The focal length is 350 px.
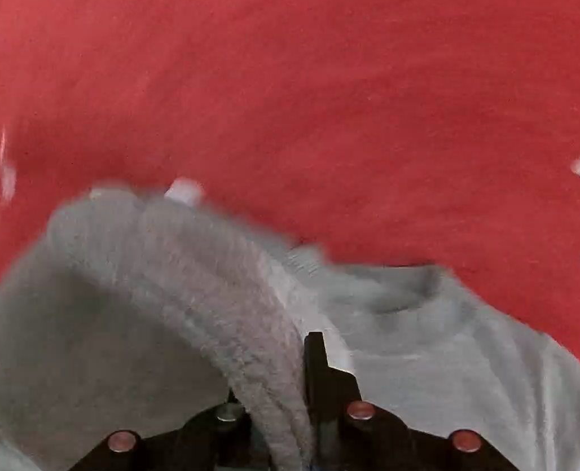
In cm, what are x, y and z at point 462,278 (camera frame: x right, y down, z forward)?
(12.9, 3.1, 23.3)

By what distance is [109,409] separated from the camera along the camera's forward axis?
120 mm

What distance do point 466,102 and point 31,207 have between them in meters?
0.374

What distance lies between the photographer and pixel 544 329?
0.219 meters

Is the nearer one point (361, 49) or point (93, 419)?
point (93, 419)

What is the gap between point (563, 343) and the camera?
0.685 ft

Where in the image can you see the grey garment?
(142,322)

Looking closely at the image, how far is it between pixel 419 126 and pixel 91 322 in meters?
0.190

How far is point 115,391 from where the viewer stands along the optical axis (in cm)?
12.5

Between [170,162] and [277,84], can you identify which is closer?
[277,84]

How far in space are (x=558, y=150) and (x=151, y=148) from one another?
267mm

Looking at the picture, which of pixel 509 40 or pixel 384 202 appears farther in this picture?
pixel 384 202

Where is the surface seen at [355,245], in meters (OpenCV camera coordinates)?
(0.047, 0.007, 0.244)

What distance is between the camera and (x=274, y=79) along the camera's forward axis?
17.3 cm

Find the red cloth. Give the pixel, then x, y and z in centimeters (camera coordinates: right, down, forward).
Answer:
[299,40], at (0.5, -9.9, 15.5)

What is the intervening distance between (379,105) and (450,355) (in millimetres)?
157

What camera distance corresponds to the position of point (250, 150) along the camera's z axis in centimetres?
21.4

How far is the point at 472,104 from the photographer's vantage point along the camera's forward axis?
148 millimetres

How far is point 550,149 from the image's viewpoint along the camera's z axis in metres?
0.146
